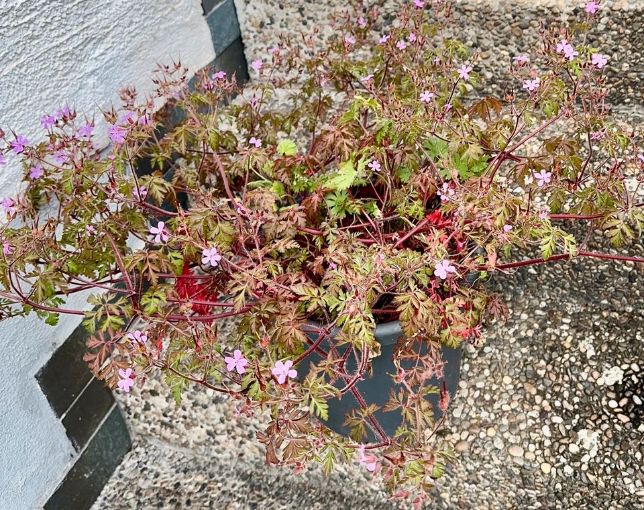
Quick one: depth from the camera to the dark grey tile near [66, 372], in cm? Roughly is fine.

Its depth is about 112 cm.

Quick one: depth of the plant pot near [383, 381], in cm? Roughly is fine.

Its depth is about 103 cm.

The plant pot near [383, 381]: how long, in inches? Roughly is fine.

I'd guess 7 in.

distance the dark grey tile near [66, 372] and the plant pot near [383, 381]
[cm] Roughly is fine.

Around 41 cm, point to point.

